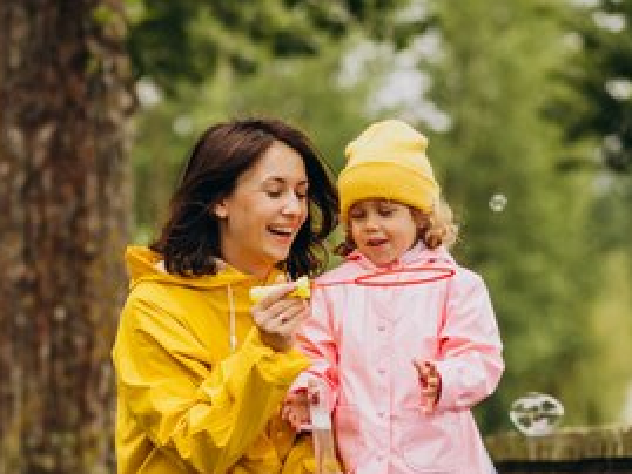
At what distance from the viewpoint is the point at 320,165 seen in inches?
271

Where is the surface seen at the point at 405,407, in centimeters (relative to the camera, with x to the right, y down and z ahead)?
(23, 44, 641)

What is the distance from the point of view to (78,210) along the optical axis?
15.2 metres

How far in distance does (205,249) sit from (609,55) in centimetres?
2224

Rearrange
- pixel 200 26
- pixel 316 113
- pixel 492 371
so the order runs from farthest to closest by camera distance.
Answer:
1. pixel 316 113
2. pixel 200 26
3. pixel 492 371

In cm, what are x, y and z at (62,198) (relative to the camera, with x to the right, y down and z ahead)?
(-156, -24, 1515)

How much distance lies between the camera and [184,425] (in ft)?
20.7

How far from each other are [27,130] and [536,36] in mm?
47728

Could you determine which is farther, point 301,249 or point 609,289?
point 609,289

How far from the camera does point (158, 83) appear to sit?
1072 inches

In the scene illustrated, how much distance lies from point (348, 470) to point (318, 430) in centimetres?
29

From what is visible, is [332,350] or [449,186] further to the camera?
[449,186]

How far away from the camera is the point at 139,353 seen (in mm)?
6518

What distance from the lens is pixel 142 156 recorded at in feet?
167

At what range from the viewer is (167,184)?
5086 centimetres

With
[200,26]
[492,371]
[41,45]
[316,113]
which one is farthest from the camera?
[316,113]

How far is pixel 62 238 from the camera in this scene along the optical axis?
49.7ft

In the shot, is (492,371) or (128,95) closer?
(492,371)

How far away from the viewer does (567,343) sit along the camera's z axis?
2455 inches

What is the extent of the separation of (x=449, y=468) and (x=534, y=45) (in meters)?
56.1

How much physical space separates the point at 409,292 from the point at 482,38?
184 feet

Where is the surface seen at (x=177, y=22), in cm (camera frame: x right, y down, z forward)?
(-146, -226, 2602)

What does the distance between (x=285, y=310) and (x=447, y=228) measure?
720 millimetres
